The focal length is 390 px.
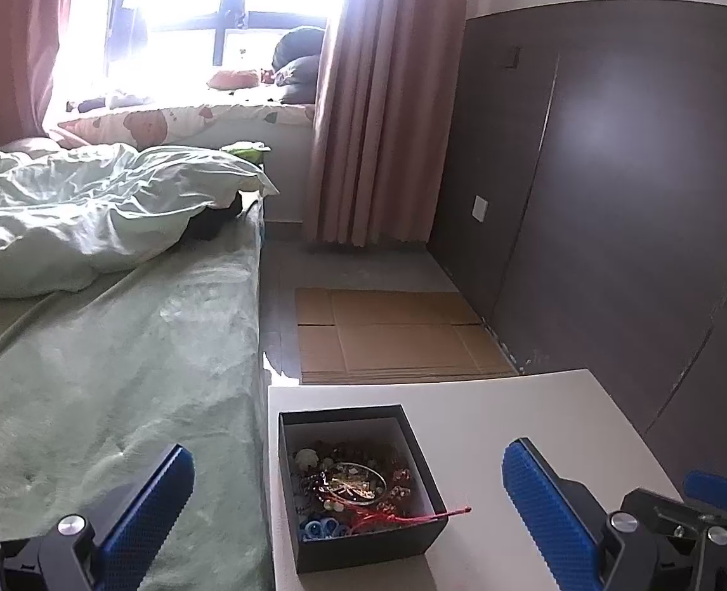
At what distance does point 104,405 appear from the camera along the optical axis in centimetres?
32.8

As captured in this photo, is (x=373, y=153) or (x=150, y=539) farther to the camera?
(x=373, y=153)

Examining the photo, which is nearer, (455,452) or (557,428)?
(455,452)

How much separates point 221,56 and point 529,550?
2742 mm

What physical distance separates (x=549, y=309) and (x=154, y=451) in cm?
107.4

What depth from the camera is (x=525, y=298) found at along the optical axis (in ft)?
3.874

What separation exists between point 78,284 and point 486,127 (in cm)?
141.3

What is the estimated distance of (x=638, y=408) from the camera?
70.7 cm

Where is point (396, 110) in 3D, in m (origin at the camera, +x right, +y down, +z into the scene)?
(0.141, -0.767, 1.489)

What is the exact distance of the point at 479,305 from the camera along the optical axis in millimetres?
1464

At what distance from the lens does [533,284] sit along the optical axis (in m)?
1.144

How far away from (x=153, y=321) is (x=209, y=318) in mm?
78

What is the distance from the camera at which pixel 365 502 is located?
0.842ft

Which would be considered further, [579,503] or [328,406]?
[328,406]

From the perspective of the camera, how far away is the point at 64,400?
1.036 ft

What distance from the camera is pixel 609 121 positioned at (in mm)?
785

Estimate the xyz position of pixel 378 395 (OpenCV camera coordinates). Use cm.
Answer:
(1.6, 10.7, 41.1)
